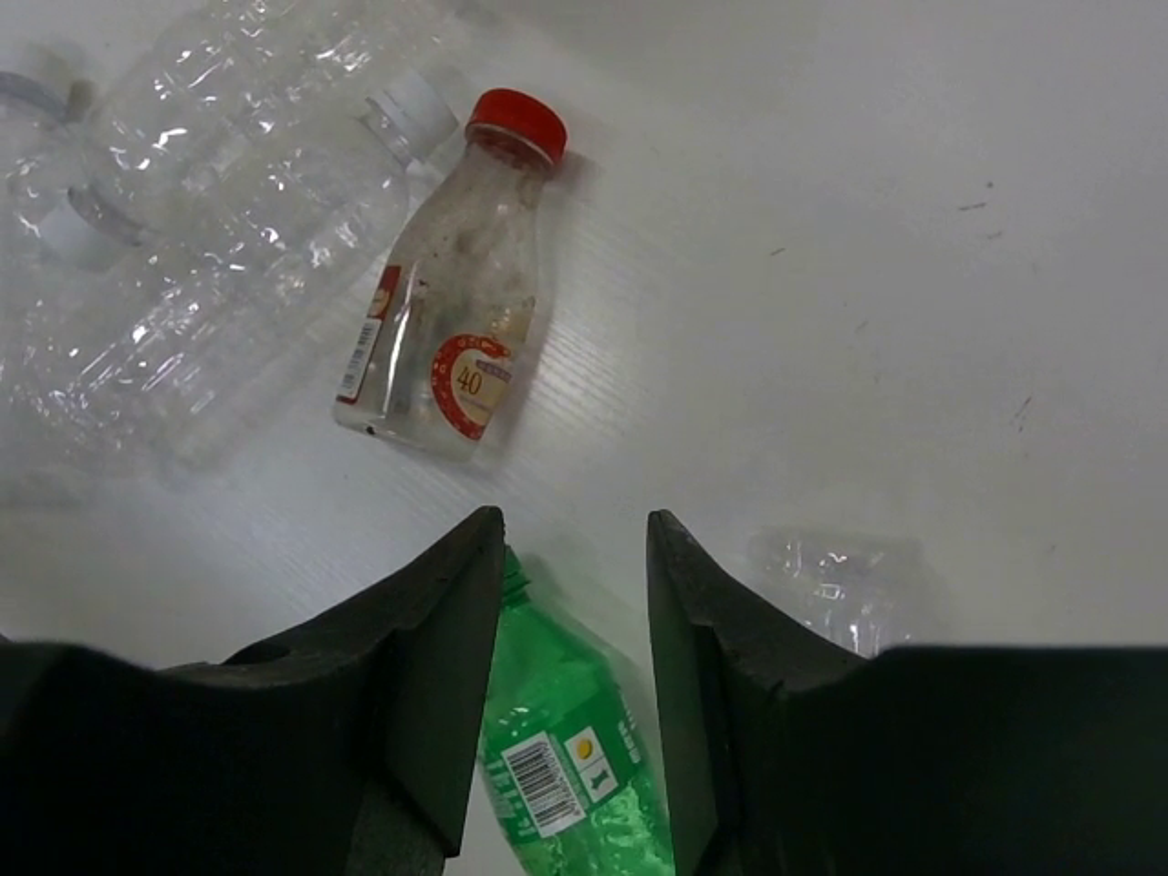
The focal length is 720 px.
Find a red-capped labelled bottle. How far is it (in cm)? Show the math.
Pixel: (444, 333)
Edge pixels: (403, 440), (533, 99)
Apparent size = √((533 − 403)² + (440 − 99)²) = 365 px
Real size ≈ 14.3 cm
Depth = focal length × real size / apparent size = 720 × 14.3 / 365 = 28.2 cm
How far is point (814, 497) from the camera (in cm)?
28.9
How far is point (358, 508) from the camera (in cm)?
31.5
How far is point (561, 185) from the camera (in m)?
0.314
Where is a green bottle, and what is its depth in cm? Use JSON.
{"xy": [561, 752], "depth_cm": 23.7}
